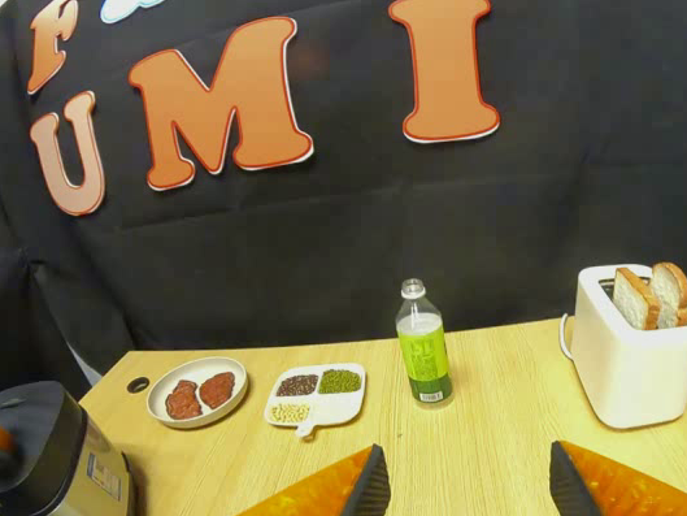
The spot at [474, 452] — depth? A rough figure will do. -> Around 44 cm
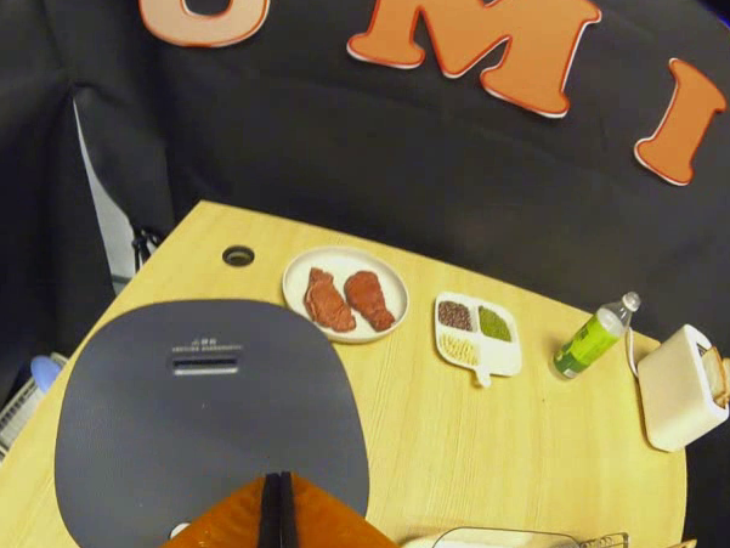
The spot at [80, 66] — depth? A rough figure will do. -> Around 57 cm
